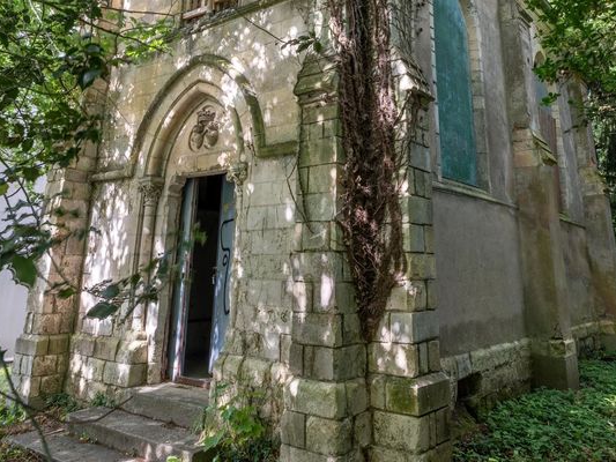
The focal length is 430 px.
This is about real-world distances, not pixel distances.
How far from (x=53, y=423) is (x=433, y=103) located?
6.66 metres

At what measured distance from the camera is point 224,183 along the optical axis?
20.6 ft

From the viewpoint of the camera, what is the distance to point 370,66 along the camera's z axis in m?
4.38

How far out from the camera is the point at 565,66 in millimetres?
6059

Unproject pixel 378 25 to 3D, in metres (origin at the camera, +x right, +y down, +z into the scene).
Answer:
(0.73, -2.11, 4.40)

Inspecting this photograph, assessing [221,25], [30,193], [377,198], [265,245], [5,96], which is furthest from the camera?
[30,193]

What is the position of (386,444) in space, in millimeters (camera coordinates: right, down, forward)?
(679, 1839, 3693)

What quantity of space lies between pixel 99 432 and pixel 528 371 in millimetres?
5921

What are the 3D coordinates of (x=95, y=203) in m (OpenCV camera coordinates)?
(-3.44, -0.44, 7.11)

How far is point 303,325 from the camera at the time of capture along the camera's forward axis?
3.92m

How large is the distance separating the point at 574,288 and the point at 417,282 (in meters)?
6.73

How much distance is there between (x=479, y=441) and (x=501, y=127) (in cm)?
489

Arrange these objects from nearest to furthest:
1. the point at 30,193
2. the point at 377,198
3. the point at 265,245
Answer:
the point at 377,198, the point at 265,245, the point at 30,193

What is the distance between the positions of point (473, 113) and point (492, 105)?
1.75 feet

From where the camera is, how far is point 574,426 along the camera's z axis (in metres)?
4.94

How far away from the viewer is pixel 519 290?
22.0 ft

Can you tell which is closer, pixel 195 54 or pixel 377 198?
pixel 377 198

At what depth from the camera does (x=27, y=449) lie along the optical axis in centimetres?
506

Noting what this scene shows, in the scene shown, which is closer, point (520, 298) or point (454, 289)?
point (454, 289)

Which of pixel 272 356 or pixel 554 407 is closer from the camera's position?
pixel 272 356

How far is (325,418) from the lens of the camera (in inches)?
142

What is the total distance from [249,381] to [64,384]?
3.75 meters

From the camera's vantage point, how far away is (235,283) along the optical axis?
5.17 meters
